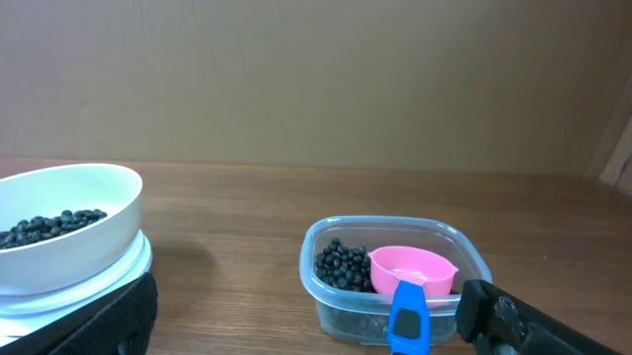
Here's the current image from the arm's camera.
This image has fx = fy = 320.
| jaw tips to the pink scoop forward along the approach axis | 7.2 inches. |
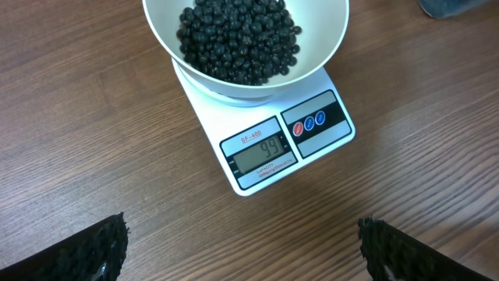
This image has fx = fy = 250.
| jaw tips to the display @ <266, 151> forward along the approach axis | 6.4 inches. |
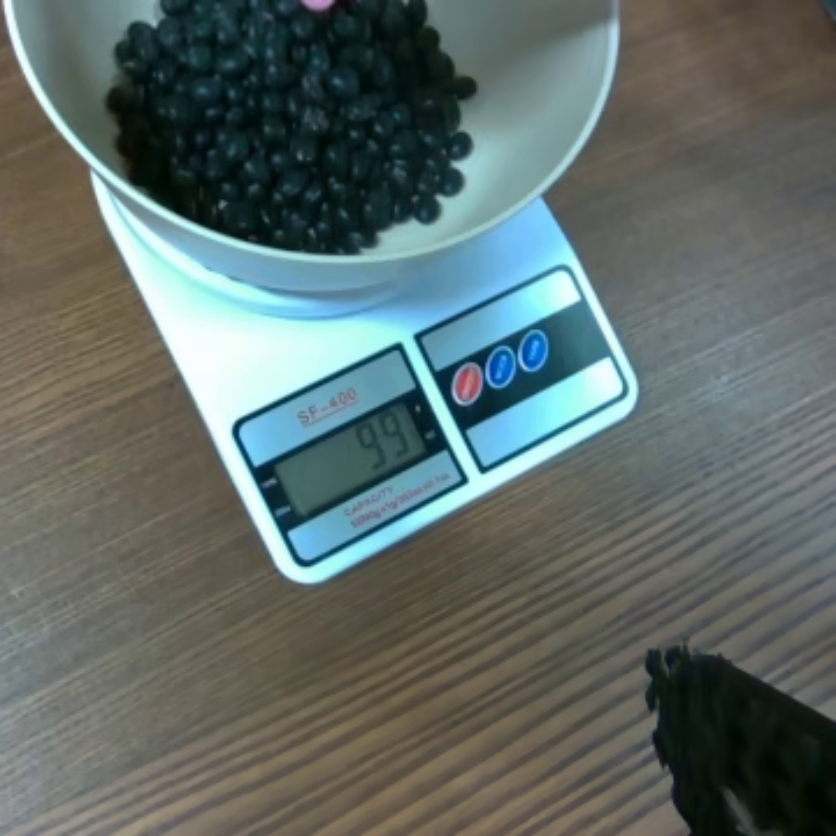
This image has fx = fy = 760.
| jaw tips to the white kitchen scale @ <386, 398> forward along the approach axis | 6.8 inches. |
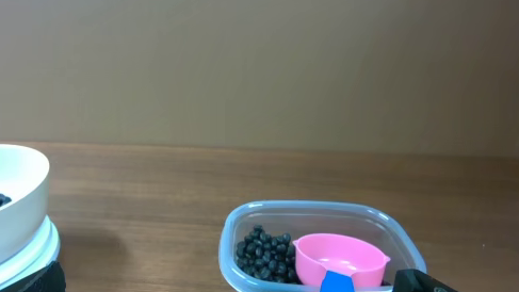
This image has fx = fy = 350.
| jaw tips to the pink scoop forward along the approach axis | 7.2 inches. |
